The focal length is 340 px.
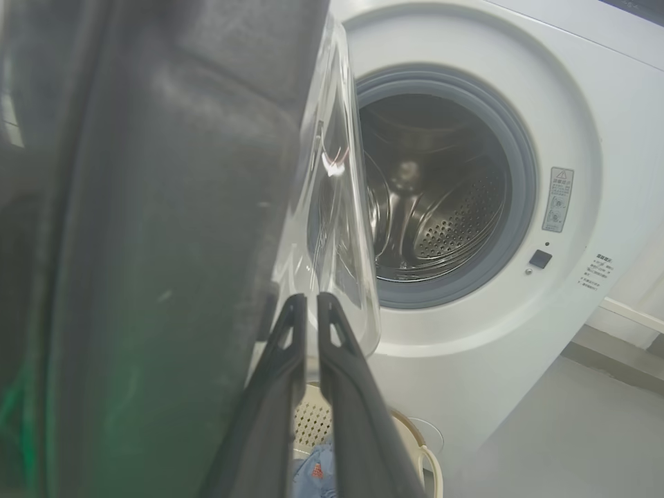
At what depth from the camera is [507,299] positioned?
0.496 meters

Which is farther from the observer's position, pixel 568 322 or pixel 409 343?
pixel 409 343

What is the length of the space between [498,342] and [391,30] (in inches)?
17.58

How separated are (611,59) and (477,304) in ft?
1.090

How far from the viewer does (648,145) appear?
1.274ft

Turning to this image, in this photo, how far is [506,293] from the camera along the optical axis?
495mm

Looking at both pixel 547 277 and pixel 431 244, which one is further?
pixel 431 244

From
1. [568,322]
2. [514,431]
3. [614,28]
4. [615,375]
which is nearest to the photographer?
[614,28]

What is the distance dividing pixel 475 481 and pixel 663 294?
1.221 metres

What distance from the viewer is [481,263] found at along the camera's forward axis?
487 mm

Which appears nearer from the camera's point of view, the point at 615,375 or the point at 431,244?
the point at 431,244

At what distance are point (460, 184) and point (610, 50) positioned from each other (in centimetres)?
41.8

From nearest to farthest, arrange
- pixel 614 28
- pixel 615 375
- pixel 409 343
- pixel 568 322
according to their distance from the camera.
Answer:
1. pixel 614 28
2. pixel 568 322
3. pixel 409 343
4. pixel 615 375

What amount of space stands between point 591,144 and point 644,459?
3.356ft

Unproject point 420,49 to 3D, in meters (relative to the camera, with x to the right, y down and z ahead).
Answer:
(0.107, -0.243, 0.424)

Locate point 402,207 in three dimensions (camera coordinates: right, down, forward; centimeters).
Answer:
(16.8, -9.8, 82.2)

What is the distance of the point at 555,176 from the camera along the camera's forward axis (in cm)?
43.6

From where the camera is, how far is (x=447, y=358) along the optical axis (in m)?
0.526

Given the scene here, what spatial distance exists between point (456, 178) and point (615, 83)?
1.325 ft

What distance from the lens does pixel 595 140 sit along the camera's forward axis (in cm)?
40.2

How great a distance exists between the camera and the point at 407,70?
1.428 feet

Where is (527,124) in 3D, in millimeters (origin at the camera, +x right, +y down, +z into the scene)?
(239, -152, 424)

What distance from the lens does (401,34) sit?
1.389 ft
